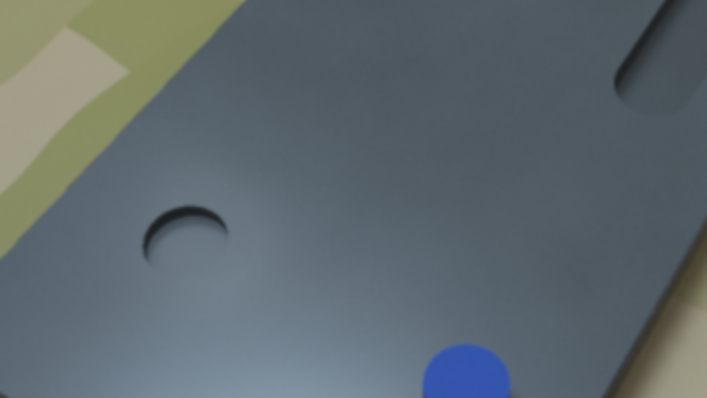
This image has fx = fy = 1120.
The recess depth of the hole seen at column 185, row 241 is 0.4 centimeters.
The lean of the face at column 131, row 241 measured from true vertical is 89°.
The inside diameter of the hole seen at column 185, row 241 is 1.8 centimeters.
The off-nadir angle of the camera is 35°.
